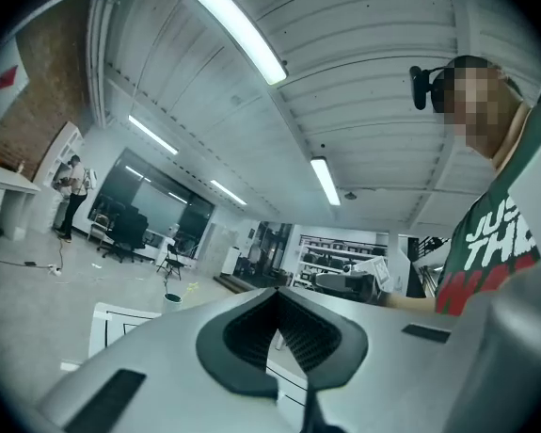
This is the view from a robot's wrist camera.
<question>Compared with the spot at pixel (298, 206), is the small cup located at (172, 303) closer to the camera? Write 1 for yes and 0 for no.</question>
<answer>1</answer>
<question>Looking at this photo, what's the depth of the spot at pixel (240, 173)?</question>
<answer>3.35 meters</answer>
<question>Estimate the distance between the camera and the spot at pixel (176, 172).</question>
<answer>4.06 meters</answer>
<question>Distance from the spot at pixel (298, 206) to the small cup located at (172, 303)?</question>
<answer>3.82 meters</answer>
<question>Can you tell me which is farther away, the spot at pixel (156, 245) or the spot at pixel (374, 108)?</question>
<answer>the spot at pixel (156, 245)</answer>
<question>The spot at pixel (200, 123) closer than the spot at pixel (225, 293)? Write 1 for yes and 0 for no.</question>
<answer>1</answer>
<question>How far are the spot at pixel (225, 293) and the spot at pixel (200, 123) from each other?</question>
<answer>4.05 meters</answer>
